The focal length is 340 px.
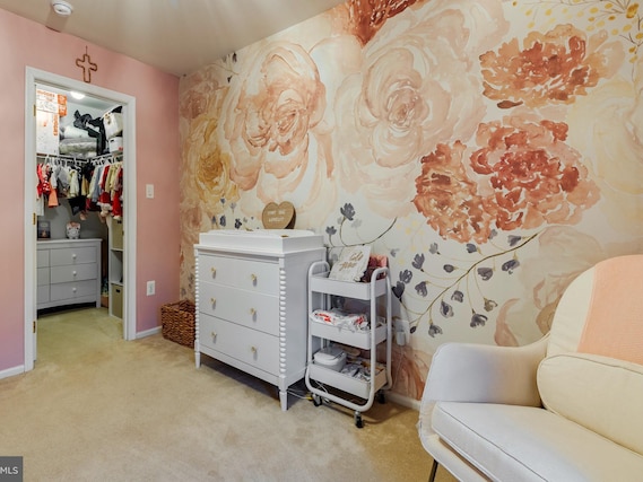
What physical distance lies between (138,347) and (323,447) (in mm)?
1928

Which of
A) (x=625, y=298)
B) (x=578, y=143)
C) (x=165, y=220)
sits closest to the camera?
(x=625, y=298)

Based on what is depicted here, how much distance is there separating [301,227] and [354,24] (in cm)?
133

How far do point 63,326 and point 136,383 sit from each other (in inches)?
66.8

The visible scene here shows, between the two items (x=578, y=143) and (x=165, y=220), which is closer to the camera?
(x=578, y=143)

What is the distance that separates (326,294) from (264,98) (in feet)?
5.16

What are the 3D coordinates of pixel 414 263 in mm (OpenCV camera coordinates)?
(520, 128, 1928)

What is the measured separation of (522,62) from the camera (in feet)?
5.28

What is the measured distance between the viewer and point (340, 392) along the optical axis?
6.82ft

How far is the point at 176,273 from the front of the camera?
326cm

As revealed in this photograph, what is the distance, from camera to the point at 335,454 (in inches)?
60.2

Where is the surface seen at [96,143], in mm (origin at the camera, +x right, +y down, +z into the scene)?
(-2546, -1097, 3683)

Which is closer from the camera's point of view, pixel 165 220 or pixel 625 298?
pixel 625 298

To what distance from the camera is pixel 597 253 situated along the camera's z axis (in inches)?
58.0

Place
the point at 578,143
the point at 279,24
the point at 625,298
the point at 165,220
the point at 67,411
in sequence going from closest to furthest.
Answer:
the point at 625,298 < the point at 578,143 < the point at 67,411 < the point at 279,24 < the point at 165,220

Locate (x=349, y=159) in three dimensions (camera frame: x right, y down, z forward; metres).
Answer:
(0.17, -0.51, 2.14)

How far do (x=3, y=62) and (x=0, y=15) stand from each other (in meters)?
0.30

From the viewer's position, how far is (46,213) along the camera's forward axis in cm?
382

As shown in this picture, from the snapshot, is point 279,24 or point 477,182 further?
point 279,24

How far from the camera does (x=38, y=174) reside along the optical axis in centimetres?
346

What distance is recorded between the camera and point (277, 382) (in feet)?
6.21

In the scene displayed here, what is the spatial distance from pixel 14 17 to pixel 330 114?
87.5 inches

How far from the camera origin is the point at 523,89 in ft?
5.27
